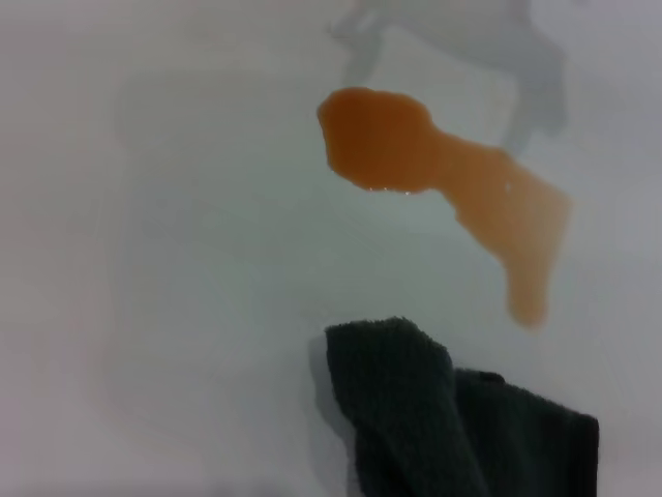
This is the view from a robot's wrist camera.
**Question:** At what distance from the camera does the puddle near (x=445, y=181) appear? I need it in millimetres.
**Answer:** Roughly 260 millimetres from the viewpoint.

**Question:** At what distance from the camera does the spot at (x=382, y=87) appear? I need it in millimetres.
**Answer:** Roughly 279 millimetres from the viewpoint.

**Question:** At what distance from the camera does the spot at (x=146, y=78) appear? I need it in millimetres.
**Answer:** Roughly 264 millimetres from the viewpoint.

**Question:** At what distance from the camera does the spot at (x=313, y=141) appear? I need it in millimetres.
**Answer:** Roughly 261 millimetres from the viewpoint.

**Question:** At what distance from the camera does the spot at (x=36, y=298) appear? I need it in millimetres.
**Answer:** Roughly 214 millimetres from the viewpoint.

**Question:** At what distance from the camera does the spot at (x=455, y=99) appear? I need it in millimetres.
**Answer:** Roughly 282 millimetres from the viewpoint.

